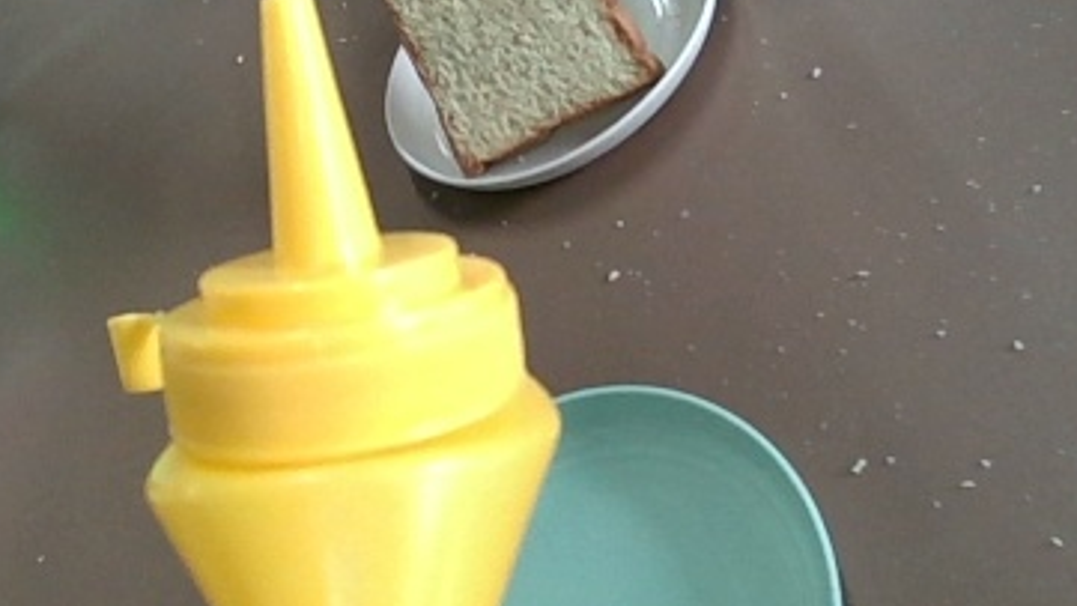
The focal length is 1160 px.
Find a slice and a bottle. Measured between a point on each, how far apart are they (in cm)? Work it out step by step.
Slice: at (520, 31), depth ~ 57.6 cm
Bottle: at (347, 479), depth ~ 11.1 cm
Gap across the image ~ 15.3 cm
Depth gap = 57.6 - 11.1 = 46.5 cm
Distance = sqrt(gap across the image**2 + depth gap**2) = sqrt(15.3**2 + 46.5**2) = 49.0 cm
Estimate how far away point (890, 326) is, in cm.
44.3
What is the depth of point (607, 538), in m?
0.456
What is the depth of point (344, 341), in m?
0.114
